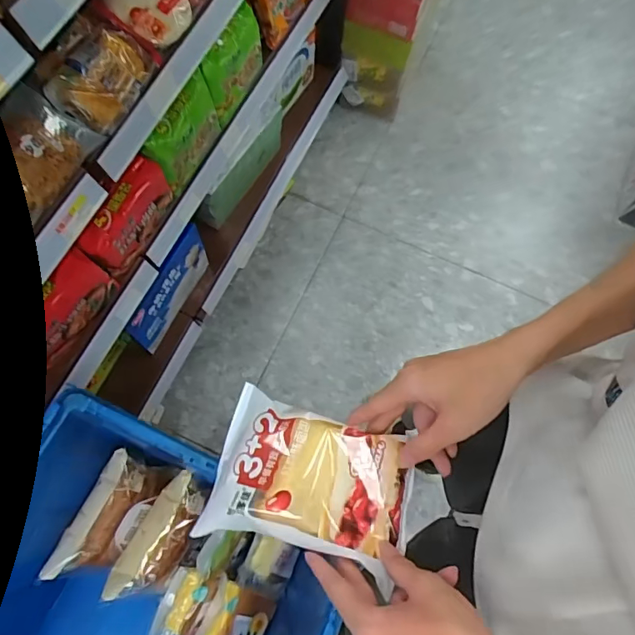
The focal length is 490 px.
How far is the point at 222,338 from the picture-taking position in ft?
4.377

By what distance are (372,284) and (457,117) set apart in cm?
68.0

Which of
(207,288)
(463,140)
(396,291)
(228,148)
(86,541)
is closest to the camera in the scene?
(86,541)

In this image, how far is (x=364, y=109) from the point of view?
5.133ft

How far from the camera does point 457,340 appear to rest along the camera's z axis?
1.352 meters

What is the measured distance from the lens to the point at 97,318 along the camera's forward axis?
0.856 metres

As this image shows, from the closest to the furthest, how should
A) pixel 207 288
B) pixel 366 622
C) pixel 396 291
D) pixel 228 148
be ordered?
pixel 366 622, pixel 228 148, pixel 207 288, pixel 396 291

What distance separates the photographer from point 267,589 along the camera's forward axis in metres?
0.743

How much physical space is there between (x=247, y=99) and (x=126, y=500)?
815 mm

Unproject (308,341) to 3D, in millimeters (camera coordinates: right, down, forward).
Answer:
(-24, 66, 1343)

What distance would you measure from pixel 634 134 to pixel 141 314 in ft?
5.320

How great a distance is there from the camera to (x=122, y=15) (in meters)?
0.680

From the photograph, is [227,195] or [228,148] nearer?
[228,148]

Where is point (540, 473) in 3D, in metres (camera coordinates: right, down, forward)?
(0.183, 0.128, 0.398)

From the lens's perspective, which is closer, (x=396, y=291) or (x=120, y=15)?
(x=120, y=15)

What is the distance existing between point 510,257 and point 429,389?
1241 mm

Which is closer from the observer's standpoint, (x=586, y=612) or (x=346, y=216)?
(x=586, y=612)

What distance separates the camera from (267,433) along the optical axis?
43.1 centimetres

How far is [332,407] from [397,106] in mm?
960

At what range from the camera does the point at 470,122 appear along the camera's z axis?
1.625m

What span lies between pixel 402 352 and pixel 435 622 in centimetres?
104.5

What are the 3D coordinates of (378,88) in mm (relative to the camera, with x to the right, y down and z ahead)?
(189, -705, 1498)

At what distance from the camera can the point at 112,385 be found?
44.74 inches
